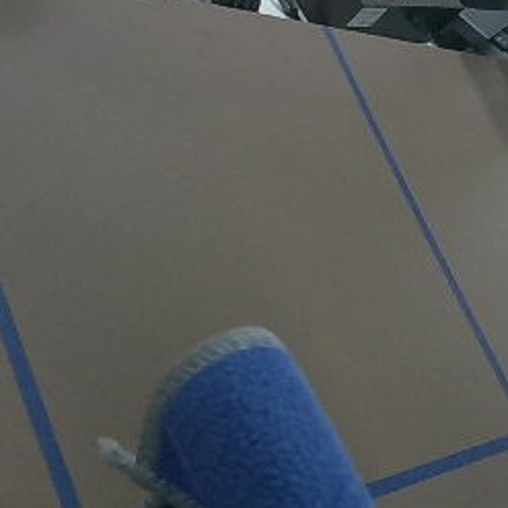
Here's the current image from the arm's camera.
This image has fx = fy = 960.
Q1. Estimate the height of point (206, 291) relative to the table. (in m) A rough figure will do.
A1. 0.00 m

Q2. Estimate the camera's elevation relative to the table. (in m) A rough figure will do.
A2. 0.41 m

